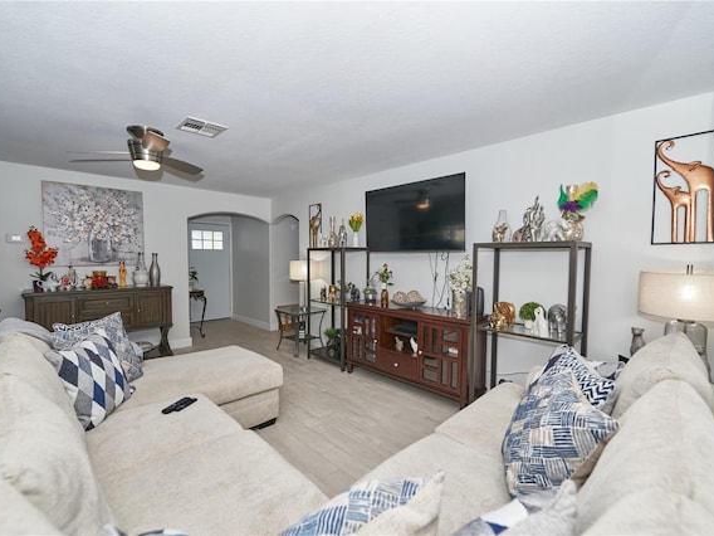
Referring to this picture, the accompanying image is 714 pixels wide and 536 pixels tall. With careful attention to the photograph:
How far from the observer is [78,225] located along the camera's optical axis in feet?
13.5

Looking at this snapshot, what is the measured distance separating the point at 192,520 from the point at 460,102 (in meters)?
2.60

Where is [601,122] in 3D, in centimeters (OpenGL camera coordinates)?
(185, 110, -256)

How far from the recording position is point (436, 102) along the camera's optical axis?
7.38ft

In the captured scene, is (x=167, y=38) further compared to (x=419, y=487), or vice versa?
(x=167, y=38)

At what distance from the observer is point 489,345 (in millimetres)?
3262

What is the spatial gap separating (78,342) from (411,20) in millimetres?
2524

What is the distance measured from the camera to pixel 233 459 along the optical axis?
1.48 metres

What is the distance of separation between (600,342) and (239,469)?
8.86ft

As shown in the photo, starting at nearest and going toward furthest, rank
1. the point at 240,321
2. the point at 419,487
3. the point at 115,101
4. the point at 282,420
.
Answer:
the point at 419,487 → the point at 115,101 → the point at 282,420 → the point at 240,321

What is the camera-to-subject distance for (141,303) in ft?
13.9

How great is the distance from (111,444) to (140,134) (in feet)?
6.56

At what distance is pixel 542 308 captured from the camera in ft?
8.89

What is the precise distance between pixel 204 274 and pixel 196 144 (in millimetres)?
4615

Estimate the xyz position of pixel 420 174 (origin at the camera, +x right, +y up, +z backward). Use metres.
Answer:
(0.70, 1.04, -3.72)

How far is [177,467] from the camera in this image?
1.44 m

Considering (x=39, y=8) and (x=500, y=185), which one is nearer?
(x=39, y=8)

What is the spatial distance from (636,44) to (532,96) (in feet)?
1.88

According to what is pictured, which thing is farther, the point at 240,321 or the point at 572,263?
the point at 240,321

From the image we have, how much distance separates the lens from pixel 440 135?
113 inches

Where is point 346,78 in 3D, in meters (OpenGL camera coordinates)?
(-0.06, 1.10, -1.94)

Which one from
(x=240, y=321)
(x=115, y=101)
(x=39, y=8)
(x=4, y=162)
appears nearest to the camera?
(x=39, y=8)

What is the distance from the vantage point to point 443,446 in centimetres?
158
